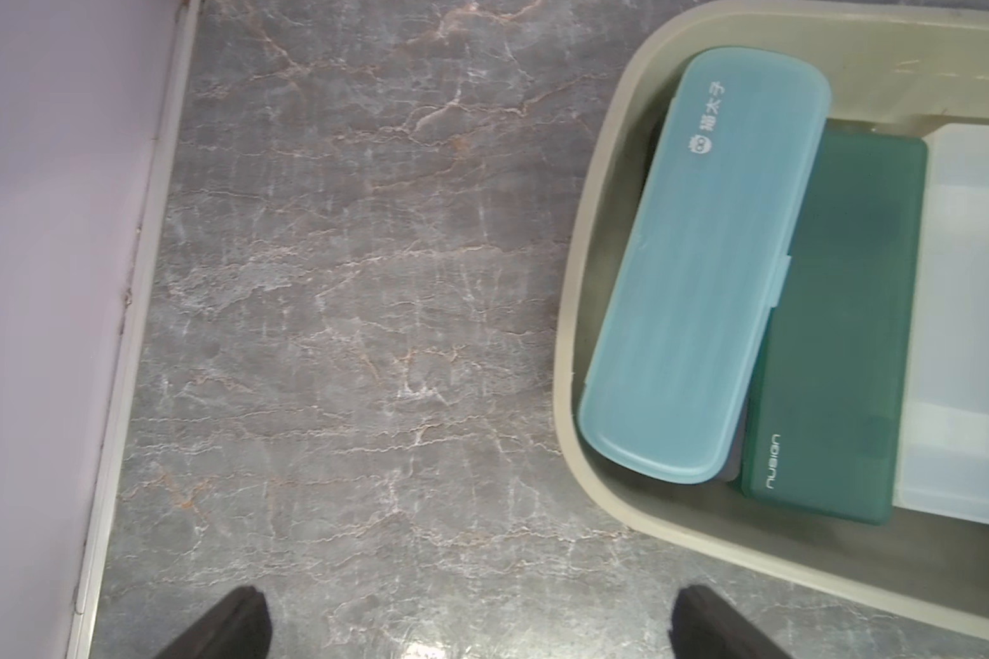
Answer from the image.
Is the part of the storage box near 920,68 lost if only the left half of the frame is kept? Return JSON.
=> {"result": "yes"}
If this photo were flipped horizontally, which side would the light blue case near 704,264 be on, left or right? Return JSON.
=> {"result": "left"}
